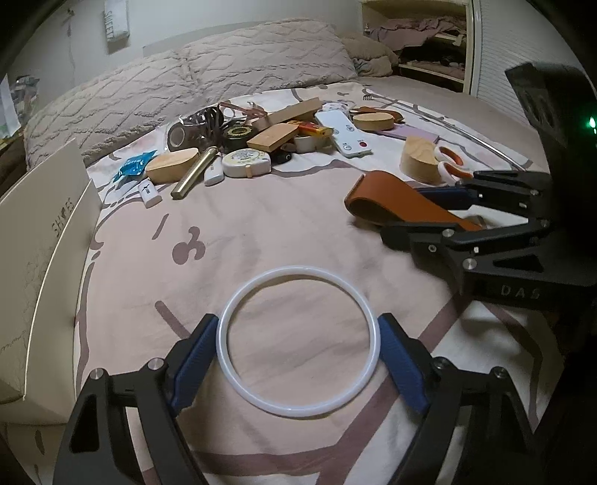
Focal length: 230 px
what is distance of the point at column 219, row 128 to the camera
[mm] 256
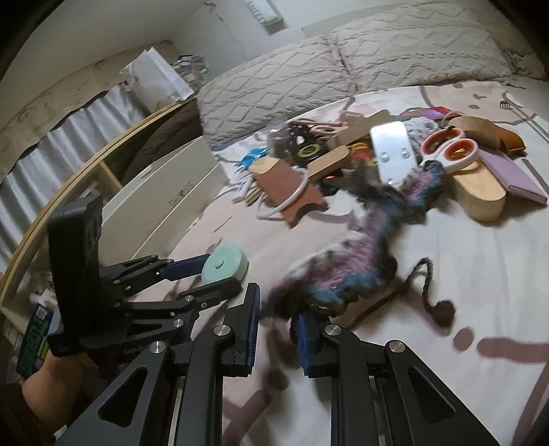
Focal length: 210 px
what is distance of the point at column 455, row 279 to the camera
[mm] 91
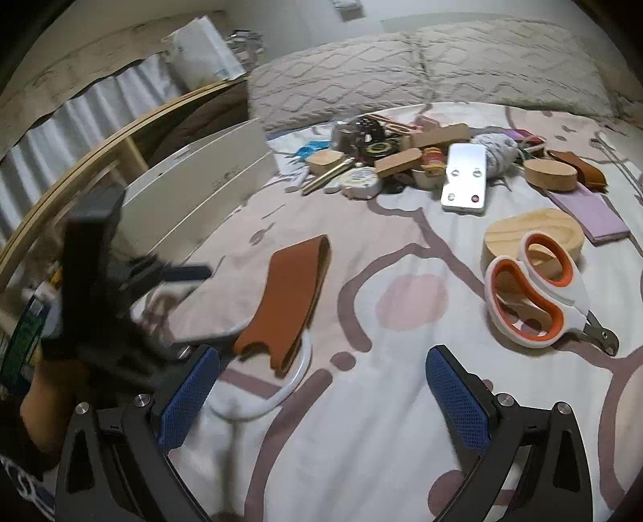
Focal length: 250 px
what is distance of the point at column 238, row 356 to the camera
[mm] 150
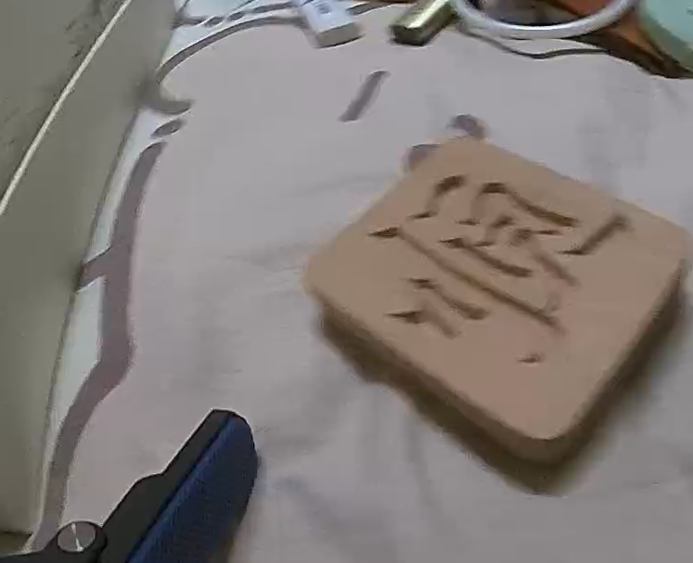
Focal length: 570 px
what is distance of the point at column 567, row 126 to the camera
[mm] 170
